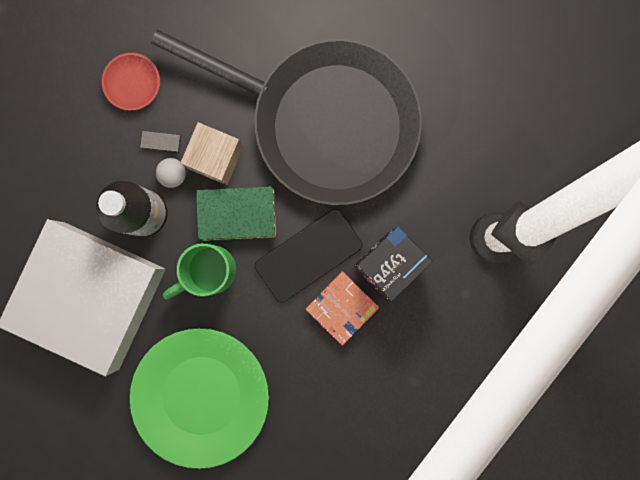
is the box at (342,308) closer than 0.49 m to the camera
Reply YES or NO. NO.
Is the bowl at (130,81) or is the bottle at (131,209) the farther one from the camera? The bowl.
Checking: how far is point (96,98) from my camera right now? Measure in m. 1.090 m.
Depth reading at point (124,227)? Measure in m. 0.952 m.
Could you estimate how far point (224,167) is from the camera? Measure in m. 1.024 m.
From where this photo was taken, how far away is the ball at (170,172)? Measure in m. 1.044 m.
